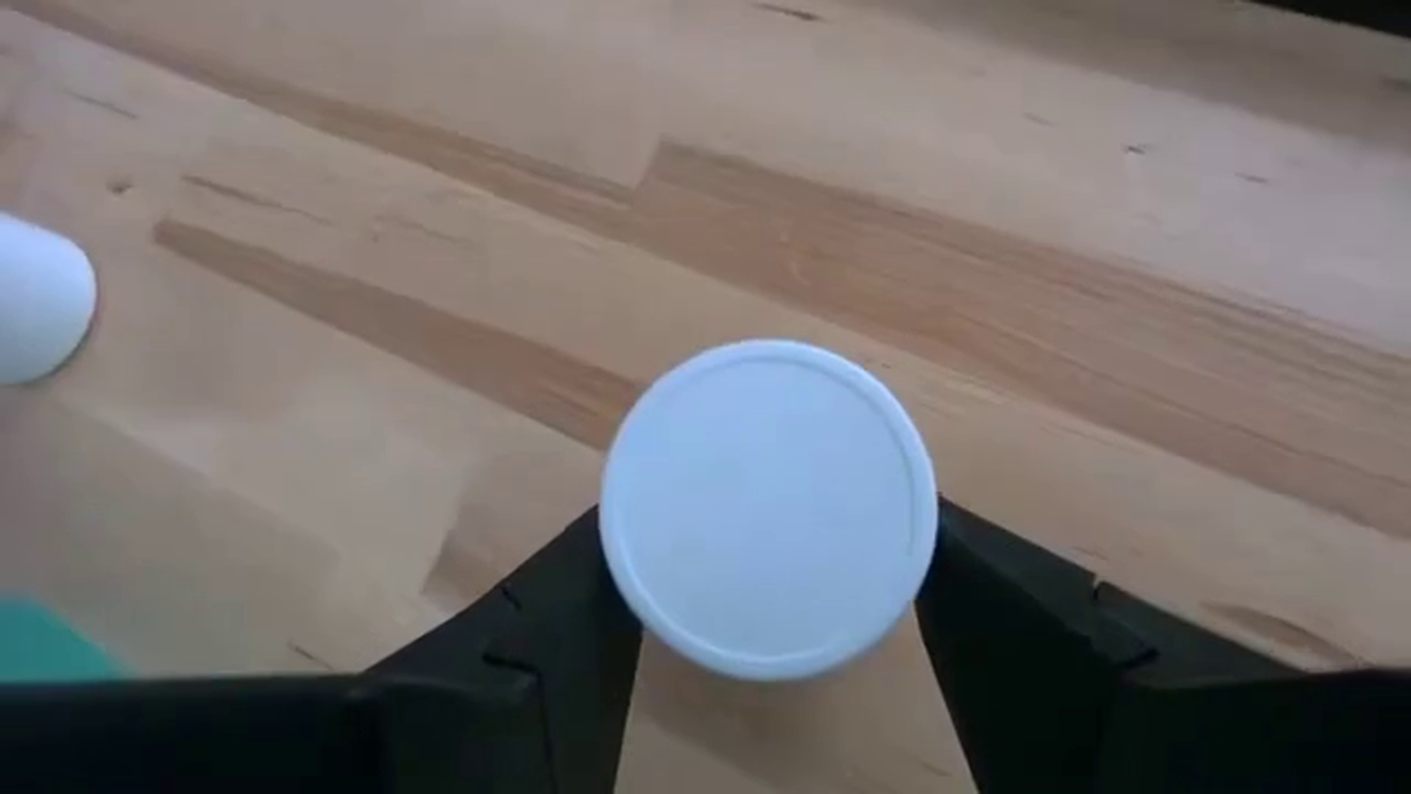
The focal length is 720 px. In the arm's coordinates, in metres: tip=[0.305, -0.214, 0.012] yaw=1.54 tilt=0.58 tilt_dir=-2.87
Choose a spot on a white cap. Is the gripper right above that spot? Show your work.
White cap: pixel (766, 517)
Spot straight below the gripper: (787, 519)
Offset right in the image ≈ 0.001 m
Offset up in the image ≈ -0.001 m
Image right, in the arm's axes = (cos(yaw), sin(yaw)) = (cos(1.54), sin(1.54)) = (0.031, 1.000)
Image up, in the arm's axes = (-sin(yaw), cos(yaw)) = (-1.000, 0.031)
Move = offset right * image right + offset up * image up = 0.001 * (0.031, 1.000) + (-0.001) * (-1.000, 0.031) = (0.001, 0.001) m
Target = tip + move = (0.305, -0.214) + (0.001, 0.001) = (0.306, -0.213) m
Distance to move = sqrt(0.001^2 + 0.001^2) = 0.001 m
Lined up (within 0.02 m)? 0.001 < 0.02, so yes
